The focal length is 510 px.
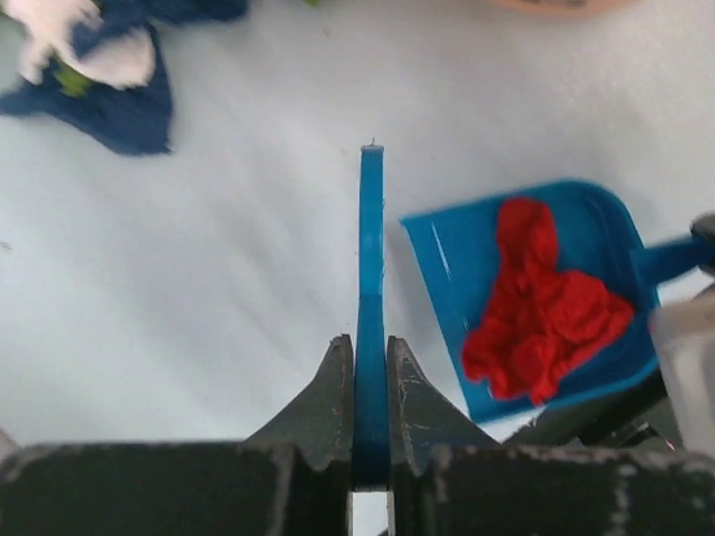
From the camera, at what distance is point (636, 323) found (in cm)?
26.7

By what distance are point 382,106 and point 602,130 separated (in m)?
0.134

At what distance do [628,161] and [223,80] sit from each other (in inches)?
10.02

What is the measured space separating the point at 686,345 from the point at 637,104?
233 millimetres

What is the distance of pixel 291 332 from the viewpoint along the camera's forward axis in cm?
34.2

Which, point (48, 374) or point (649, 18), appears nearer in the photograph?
point (649, 18)

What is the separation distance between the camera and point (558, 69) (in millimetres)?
299

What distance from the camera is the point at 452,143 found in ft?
1.024

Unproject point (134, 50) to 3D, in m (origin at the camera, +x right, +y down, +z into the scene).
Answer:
(-0.126, -0.124, 0.295)

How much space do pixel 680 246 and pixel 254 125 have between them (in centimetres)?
25.1

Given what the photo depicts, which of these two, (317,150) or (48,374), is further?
(48,374)

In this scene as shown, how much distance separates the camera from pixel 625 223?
26.0 cm

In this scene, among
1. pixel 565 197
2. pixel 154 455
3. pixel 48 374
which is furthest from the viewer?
pixel 48 374

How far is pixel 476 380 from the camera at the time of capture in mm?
298

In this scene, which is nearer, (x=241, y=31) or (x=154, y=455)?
(x=154, y=455)

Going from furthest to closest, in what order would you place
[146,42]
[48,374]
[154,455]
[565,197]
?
[48,374], [146,42], [565,197], [154,455]

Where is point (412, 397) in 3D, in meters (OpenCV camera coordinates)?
(0.011, 0.026, 0.100)

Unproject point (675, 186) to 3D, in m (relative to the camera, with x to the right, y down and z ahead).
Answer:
(0.195, -0.050, 0.302)

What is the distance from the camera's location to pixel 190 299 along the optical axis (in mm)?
345

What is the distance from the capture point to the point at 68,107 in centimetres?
32.1

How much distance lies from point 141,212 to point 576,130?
281mm

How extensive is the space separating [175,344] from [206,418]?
0.057 meters

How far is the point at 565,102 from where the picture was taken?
0.988 feet
